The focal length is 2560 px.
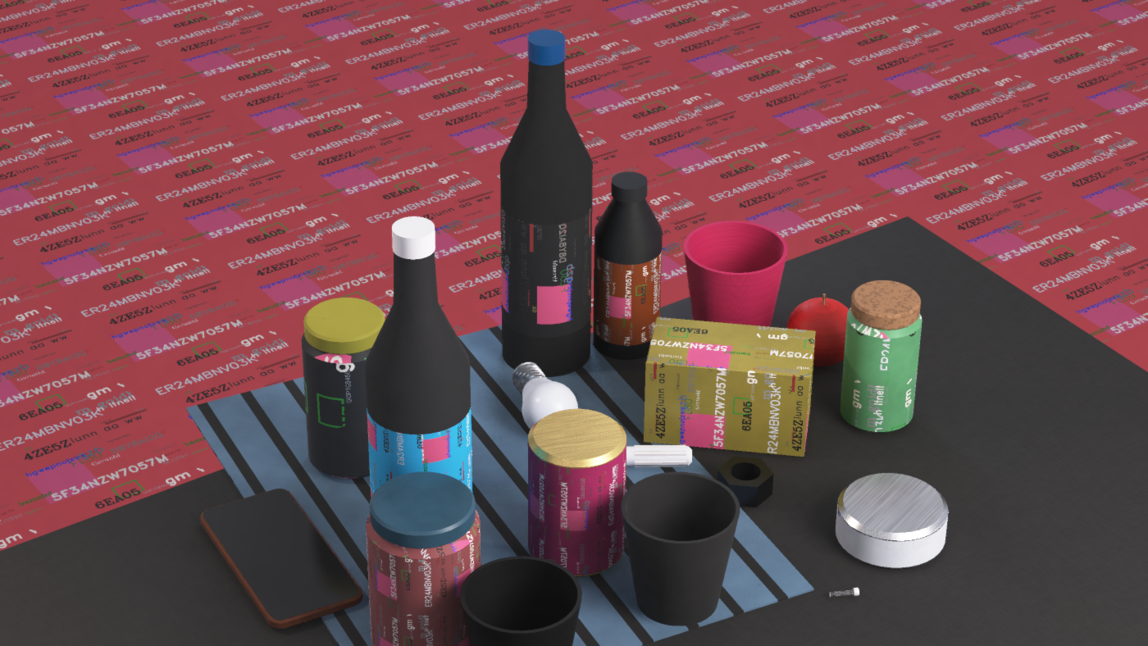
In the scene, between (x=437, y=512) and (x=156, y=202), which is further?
(x=156, y=202)

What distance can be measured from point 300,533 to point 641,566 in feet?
0.920

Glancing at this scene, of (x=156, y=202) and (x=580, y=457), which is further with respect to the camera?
(x=156, y=202)

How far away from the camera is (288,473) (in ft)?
6.750

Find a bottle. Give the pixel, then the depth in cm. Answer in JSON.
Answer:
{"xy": [626, 271], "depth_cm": 215.3}

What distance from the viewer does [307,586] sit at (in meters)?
1.924

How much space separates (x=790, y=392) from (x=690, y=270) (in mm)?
173

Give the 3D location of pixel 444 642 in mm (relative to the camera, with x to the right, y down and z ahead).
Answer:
(-93, 229, 1837)

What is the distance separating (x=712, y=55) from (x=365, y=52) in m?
0.632

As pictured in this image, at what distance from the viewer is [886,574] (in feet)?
6.420

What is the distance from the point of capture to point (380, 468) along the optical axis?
1.877 meters

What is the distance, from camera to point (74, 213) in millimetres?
4182

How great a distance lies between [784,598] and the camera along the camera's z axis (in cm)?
192.9

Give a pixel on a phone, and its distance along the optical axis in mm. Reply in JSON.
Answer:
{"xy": [280, 558], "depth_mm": 1952}

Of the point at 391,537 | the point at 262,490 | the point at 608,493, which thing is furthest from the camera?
the point at 262,490

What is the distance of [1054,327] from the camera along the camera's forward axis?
224.9 centimetres

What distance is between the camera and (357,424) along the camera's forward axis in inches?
79.39

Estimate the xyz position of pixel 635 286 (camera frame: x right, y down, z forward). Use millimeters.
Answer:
(52, -31, 2162)

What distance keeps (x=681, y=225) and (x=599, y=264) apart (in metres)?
2.007
